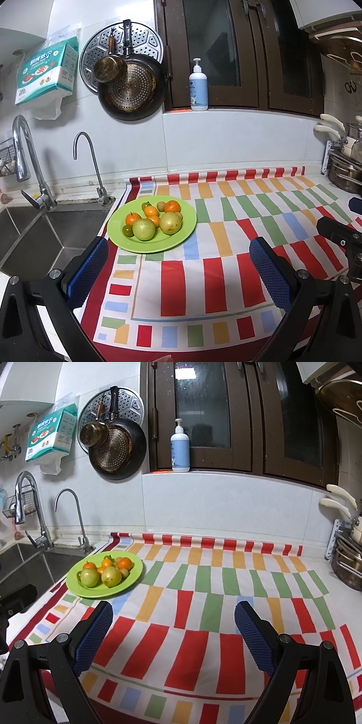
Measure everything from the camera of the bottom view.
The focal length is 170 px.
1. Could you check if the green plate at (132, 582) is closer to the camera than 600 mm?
Yes.
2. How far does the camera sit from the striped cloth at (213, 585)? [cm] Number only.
40.2
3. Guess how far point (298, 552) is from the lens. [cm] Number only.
51.5
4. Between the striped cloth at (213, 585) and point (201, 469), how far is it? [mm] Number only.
394
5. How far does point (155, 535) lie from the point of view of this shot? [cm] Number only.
59.4
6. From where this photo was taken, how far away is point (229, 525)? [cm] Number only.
55.7
